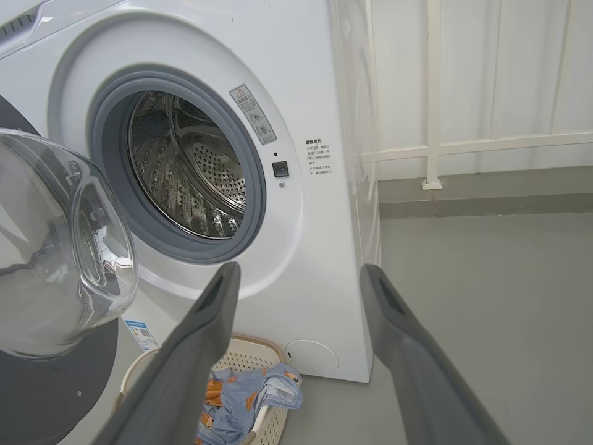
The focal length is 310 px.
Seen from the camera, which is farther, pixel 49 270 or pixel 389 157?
pixel 389 157

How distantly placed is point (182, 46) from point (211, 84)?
0.06 m

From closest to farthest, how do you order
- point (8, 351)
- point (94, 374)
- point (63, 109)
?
point (8, 351)
point (94, 374)
point (63, 109)

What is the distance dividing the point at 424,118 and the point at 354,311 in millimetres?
902

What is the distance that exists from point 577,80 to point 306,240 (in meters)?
1.11

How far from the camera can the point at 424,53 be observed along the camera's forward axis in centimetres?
101.6

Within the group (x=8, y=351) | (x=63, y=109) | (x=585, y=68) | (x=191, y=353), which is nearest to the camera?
(x=191, y=353)

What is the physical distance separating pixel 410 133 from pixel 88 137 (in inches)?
41.06

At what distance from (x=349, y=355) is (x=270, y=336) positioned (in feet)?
0.49

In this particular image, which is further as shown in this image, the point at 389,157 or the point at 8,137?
the point at 389,157

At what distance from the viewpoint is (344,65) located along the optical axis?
0.36 metres

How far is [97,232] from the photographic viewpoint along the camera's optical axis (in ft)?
1.19

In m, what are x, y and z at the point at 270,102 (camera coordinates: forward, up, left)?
(0.377, 0.150, 0.033)

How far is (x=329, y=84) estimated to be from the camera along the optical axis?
33.9cm

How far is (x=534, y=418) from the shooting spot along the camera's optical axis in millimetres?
473

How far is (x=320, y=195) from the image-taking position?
40.6 cm

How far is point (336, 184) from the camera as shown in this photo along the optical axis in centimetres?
39.2

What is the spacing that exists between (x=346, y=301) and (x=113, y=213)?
0.36 meters

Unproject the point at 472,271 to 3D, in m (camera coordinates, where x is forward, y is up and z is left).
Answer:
(0.824, -0.134, -0.478)

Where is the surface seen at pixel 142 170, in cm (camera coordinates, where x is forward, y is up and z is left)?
(60.1, 10.4, 31.2)

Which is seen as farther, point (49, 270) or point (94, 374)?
point (94, 374)

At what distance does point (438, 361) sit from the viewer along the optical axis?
2.55 inches

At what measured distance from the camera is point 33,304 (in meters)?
0.28
